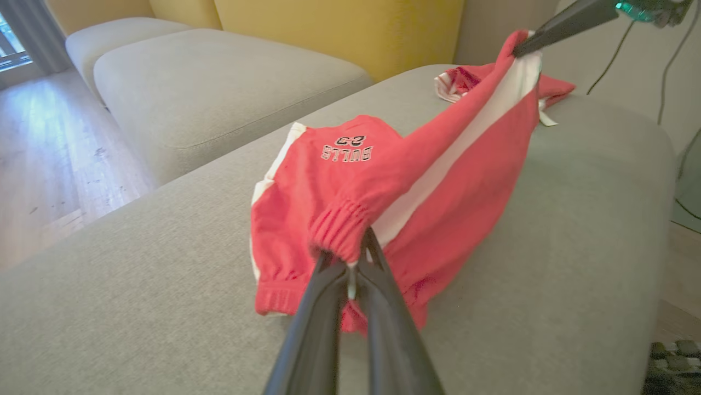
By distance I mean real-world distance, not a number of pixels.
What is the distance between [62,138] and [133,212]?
1595 millimetres

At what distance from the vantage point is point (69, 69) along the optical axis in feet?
7.440

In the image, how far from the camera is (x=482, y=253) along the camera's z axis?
0.753 ft

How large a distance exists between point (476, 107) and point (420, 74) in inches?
18.03

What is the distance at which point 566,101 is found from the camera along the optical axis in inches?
17.32

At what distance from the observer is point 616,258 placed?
233mm

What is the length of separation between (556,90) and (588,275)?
14.30 inches

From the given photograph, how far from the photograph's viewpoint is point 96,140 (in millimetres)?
1234

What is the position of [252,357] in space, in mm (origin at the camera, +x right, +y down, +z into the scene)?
(-65, 100, 177)

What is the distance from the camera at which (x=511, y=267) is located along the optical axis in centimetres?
22.1

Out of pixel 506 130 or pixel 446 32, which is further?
pixel 446 32

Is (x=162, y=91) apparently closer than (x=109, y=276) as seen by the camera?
No

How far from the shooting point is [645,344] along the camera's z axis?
18.6 cm

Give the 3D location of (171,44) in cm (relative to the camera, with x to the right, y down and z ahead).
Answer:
(-66.0, -61.0, 95.6)

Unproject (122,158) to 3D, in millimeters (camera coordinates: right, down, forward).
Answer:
(-961, -214, 1098)

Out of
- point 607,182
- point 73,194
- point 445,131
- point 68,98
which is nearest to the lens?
point 445,131

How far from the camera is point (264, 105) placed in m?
0.561

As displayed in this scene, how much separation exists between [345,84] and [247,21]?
31.14 inches

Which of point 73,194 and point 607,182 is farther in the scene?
point 73,194

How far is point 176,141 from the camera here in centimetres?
49.5

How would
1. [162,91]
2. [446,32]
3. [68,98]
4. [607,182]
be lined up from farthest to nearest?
[68,98] → [446,32] → [162,91] → [607,182]

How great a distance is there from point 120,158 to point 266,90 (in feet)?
3.112

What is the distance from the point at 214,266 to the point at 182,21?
202.8 centimetres
